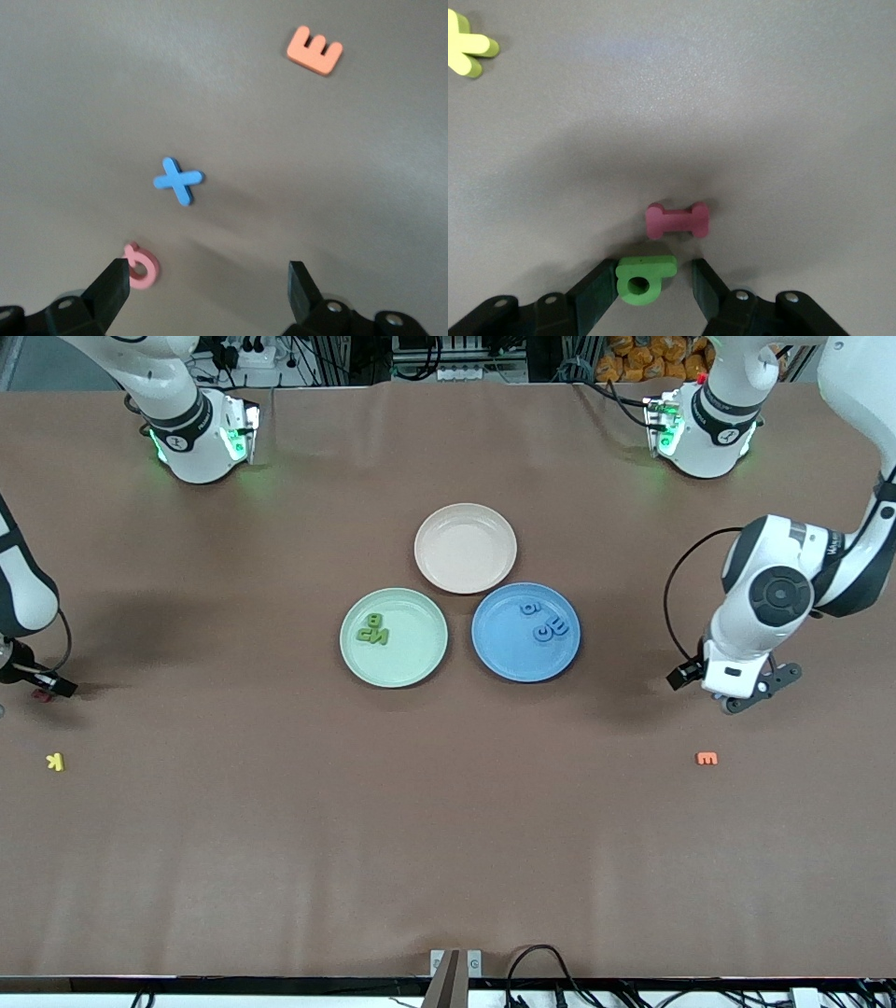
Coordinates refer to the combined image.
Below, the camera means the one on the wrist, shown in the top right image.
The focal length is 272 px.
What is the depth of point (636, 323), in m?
0.154
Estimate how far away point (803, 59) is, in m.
0.133
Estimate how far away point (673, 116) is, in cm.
13.6
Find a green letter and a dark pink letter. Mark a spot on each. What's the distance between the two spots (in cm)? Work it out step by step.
Green letter: pixel (644, 278), depth ≈ 14.8 cm
Dark pink letter: pixel (678, 220), depth ≈ 13.7 cm
Offset in the image plane ≈ 3.9 cm
Depth offset = 14.8 − 13.7 = 1.1 cm
Total distance = √(offset in the image plane² + depth offset²) = √(3.9² + 1.1²) = 4.1 cm
